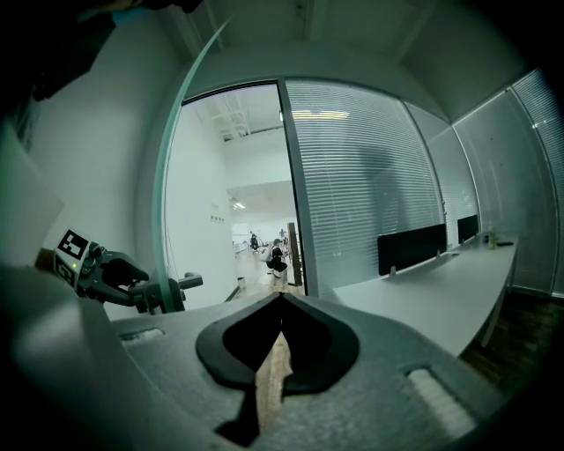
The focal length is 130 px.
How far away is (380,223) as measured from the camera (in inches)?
27.55

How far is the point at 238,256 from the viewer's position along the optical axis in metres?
3.18

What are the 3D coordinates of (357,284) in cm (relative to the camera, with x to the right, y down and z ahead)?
(41.0, 32.7, 65.1)

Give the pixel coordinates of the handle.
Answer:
(181,284)

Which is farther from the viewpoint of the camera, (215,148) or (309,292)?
(215,148)

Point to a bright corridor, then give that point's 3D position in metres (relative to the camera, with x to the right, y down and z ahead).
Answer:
[256, 220], at (-0.637, -0.111, 3.027)

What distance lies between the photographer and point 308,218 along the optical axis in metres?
0.69

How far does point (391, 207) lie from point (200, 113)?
266.0 cm

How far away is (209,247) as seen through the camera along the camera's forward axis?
5.701 feet

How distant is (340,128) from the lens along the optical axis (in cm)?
73.6

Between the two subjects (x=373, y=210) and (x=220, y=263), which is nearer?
(x=373, y=210)

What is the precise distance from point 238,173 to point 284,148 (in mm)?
1077

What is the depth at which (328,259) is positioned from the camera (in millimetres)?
678

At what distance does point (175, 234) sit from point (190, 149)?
1.11 meters

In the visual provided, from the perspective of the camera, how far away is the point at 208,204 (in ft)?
6.00

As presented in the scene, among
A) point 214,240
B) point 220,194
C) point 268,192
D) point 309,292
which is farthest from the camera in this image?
point 268,192

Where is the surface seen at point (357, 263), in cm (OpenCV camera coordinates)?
(41.4, 21.6, 67.8)

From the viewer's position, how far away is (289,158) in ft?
2.39

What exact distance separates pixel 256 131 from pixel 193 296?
317.3cm
